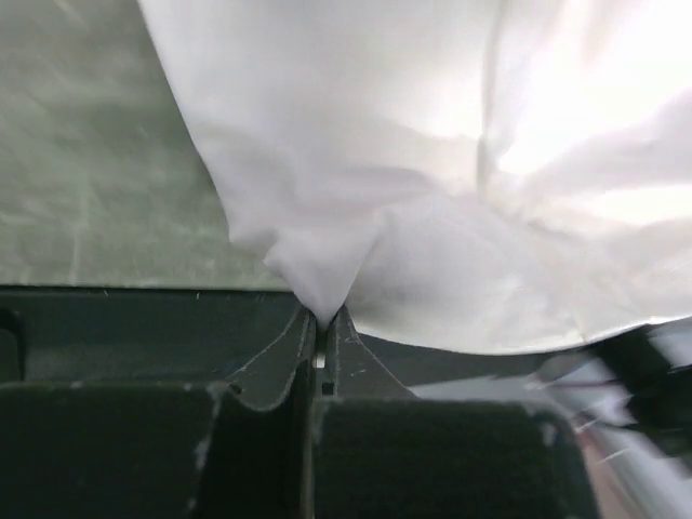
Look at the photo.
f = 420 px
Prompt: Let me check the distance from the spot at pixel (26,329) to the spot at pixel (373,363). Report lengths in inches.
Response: 7.2

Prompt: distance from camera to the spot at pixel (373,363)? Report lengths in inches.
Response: 3.6

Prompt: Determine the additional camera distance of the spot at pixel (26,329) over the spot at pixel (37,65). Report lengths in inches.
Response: 2.6

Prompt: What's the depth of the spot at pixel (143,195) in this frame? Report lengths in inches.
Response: 6.6

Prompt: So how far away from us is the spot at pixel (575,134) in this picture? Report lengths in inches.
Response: 7.8

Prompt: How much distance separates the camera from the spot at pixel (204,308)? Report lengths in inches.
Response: 8.8

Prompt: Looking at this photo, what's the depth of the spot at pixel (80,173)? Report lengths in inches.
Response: 6.0

